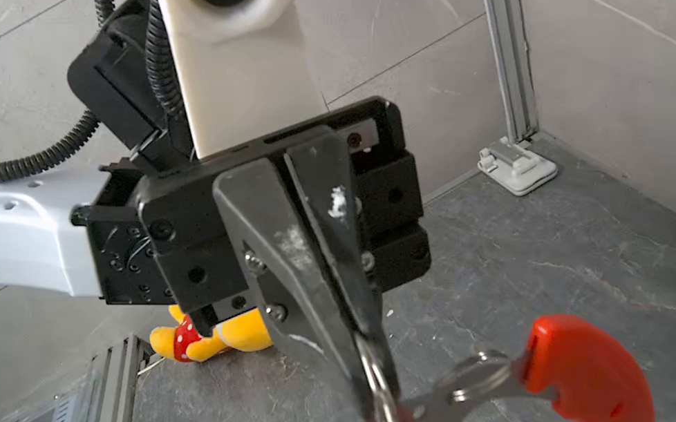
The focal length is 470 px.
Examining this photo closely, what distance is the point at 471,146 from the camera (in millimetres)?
785

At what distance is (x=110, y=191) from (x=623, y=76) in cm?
55.2

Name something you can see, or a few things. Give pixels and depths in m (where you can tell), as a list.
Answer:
- small silver ring (374, 369)
- curved red strip (592, 396): 0.134 m

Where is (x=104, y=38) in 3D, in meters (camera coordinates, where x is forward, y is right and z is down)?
(0.202, -0.100, -0.069)

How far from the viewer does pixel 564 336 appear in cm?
12.6

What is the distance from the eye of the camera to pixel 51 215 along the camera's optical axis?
24.6 centimetres

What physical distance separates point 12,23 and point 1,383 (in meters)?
0.534

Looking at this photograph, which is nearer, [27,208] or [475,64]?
[27,208]

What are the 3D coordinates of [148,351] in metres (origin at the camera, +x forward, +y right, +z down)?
(0.755, -0.311, 0.217)

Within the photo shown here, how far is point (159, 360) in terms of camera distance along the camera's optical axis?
690 mm

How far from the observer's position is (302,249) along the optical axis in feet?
0.412

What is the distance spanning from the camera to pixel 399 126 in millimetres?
182

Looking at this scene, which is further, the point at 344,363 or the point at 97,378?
the point at 97,378

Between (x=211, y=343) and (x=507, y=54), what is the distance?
57.6cm

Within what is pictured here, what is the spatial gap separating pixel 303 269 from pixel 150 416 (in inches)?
23.75

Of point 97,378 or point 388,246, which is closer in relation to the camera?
point 388,246

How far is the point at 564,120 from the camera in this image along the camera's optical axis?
2.266 feet

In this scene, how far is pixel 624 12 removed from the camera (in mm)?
502
